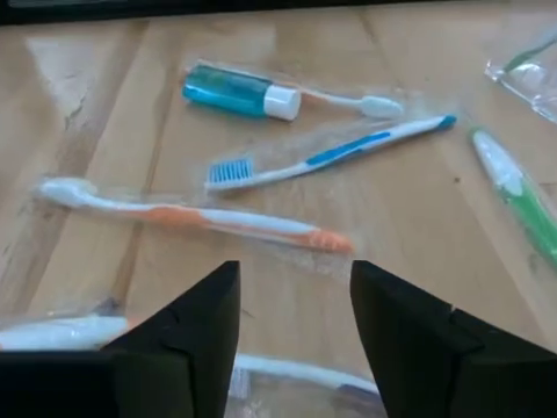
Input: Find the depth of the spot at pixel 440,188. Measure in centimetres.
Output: Somewhere near 22.6 centimetres.
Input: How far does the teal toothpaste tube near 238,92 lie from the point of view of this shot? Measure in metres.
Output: Around 0.278 metres.
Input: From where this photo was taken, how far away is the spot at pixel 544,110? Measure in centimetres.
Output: The spot at pixel 544,110 sits about 28.3 centimetres away.
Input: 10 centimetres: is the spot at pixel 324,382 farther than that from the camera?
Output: Yes.
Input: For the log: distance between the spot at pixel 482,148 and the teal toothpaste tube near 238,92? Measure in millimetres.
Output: Around 170 millimetres.
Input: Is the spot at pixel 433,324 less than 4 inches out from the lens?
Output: Yes.
